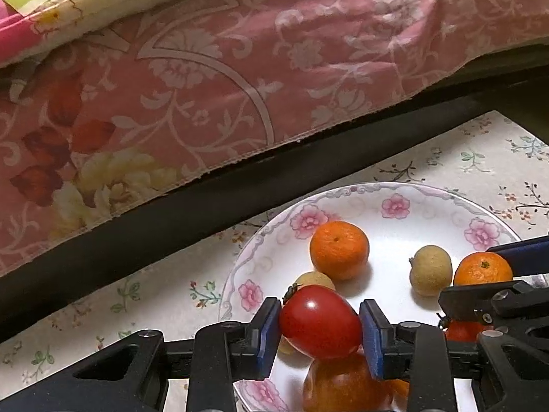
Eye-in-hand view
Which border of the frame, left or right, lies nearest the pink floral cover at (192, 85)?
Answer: left
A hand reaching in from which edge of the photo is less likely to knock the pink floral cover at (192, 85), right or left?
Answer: right
